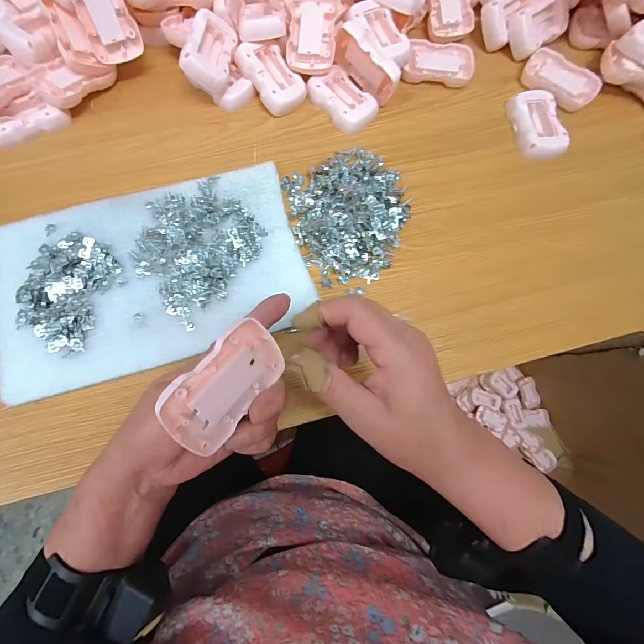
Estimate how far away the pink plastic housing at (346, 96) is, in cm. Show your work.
Endpoints: (312, 76), (363, 128)
True size ≈ 8.5 cm
Size in the image = √((363 - 312)² + (128 - 76)²) = 73 px
Focal length ≈ 340 px
Distance from the camera = focal length × true size / size in the image = 340 × 8.5 / 73 = 39.6 cm
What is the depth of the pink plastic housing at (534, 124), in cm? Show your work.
Endpoints: (523, 91), (550, 158)
True size ≈ 8.5 cm
Size in the image = √((550 - 523)² + (158 - 91)²) = 72 px
Distance from the camera = focal length × true size / size in the image = 340 × 8.5 / 72 = 40.1 cm
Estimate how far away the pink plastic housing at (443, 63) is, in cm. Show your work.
Endpoints: (407, 60), (474, 68)
True size ≈ 8.3 cm
Size in the image = √((474 - 407)² + (68 - 60)²) = 67 px
Distance from the camera = focal length × true size / size in the image = 340 × 8.3 / 67 = 42.1 cm
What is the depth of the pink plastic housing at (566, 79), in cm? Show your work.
Endpoints: (527, 61), (593, 99)
True size ≈ 9.6 cm
Size in the image = √((593 - 527)² + (99 - 61)²) = 76 px
Distance from the camera = focal length × true size / size in the image = 340 × 9.6 / 76 = 42.9 cm
